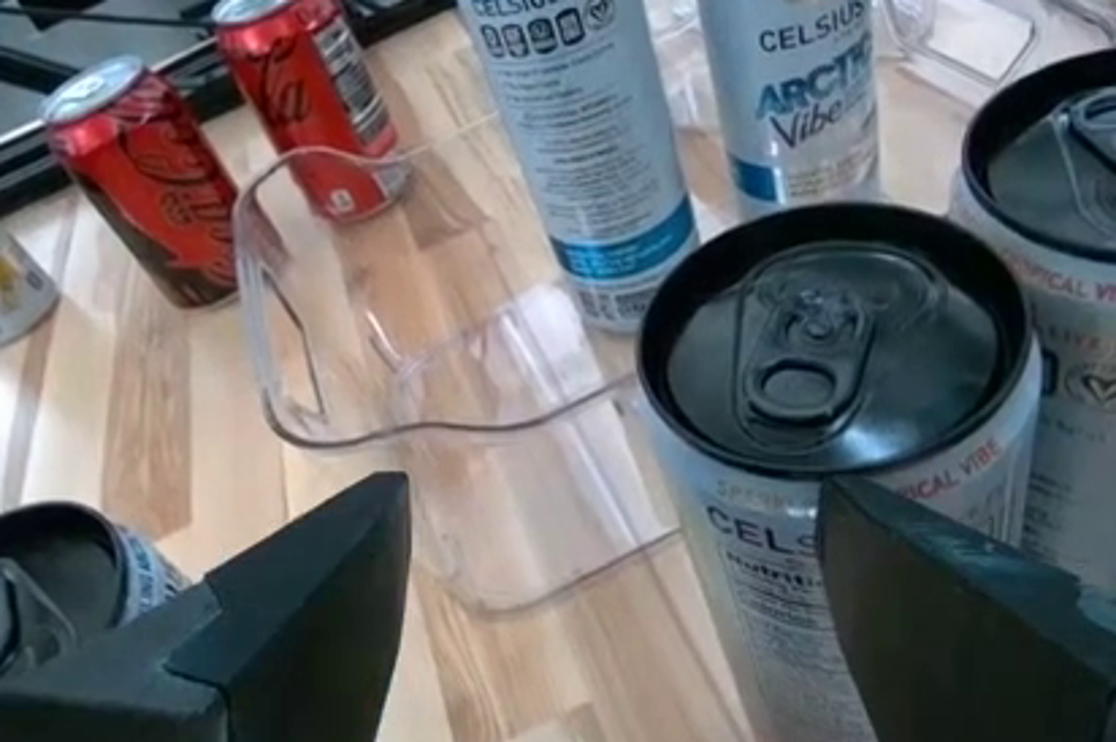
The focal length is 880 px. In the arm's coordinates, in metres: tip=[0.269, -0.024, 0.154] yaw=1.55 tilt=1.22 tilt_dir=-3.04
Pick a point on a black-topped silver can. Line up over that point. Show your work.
Black-topped silver can: at (832, 358)
Spot straight below the gripper: below the picture
Gap right in the picture ~ 0.031 m
Gap up in the picture ~ 0.025 m
Picture right, in the arm's axes = (cos(yaw), sin(yaw)) = (cos(1.55), sin(1.55)) = (0.021, 1.000)
Picture up, in the arm's axes = (-sin(yaw), cos(yaw)) = (-1.000, 0.021)
Move = gap right * picture right + gap up * picture up = 0.031 * (0.021, 1.000) + 0.025 * (-1.000, 0.021) = (-0.024, 0.032) m
Goal = tip + move = (0.269, -0.024) + (-0.024, 0.032) = (0.245, 0.008) m
Distance to move = sqrt((-0.024)**2 + 0.032**2) = 0.040 m
Lined up before moving (within 0.02 m)? 0.040 >= 0.02, so no
